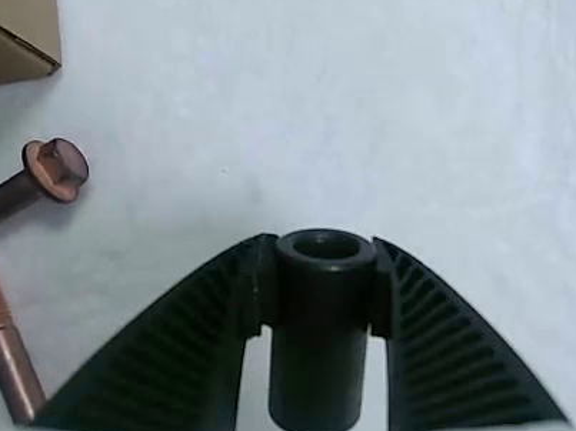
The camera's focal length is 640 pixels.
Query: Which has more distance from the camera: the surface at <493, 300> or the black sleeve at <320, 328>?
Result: the surface at <493, 300>
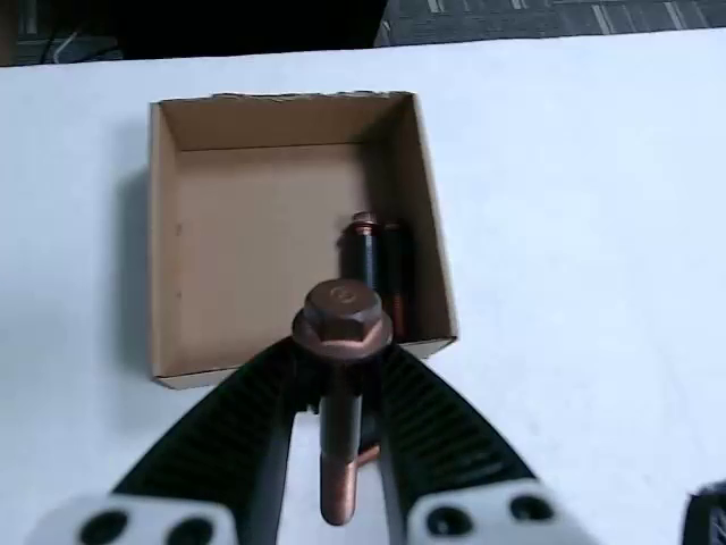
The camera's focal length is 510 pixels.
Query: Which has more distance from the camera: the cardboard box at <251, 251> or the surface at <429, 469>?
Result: the cardboard box at <251, 251>
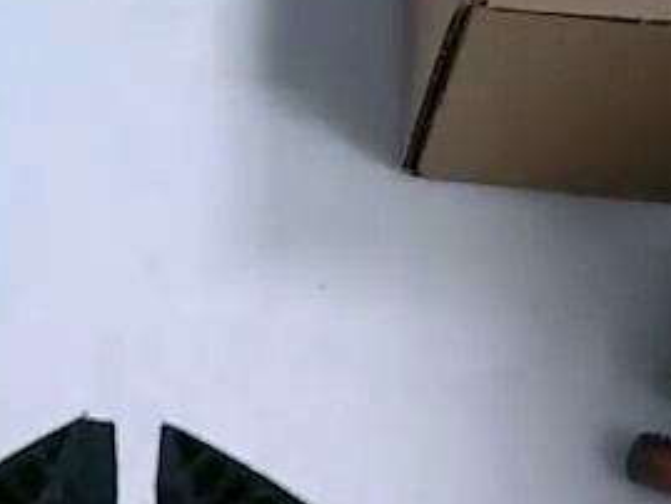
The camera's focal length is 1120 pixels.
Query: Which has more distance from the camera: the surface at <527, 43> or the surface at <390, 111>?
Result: the surface at <390, 111>
